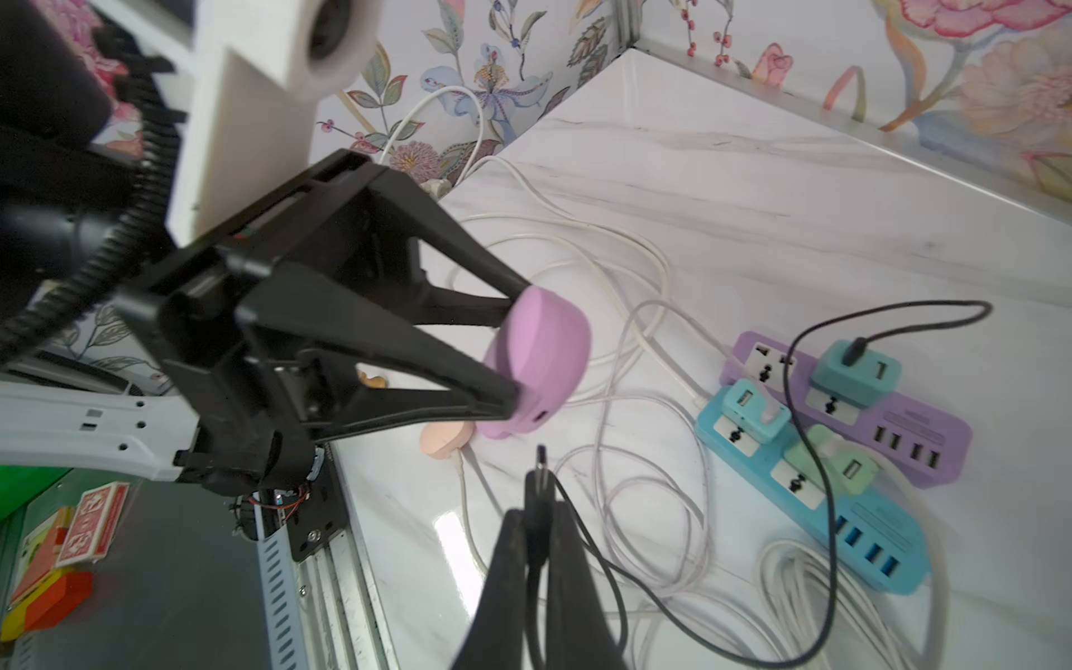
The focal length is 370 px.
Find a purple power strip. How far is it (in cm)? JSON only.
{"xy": [904, 416], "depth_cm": 28.1}
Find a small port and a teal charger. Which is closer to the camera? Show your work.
Small port: at (540, 416), depth ≈ 12.7 cm
Teal charger: at (855, 372), depth ≈ 26.7 cm
Comparison: 12.7 < 26.7
Answer: small port
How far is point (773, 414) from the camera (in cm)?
26.2
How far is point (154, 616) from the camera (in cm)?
44.9
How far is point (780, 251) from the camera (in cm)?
40.1
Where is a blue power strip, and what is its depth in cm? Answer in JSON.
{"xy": [870, 551], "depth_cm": 26.1}
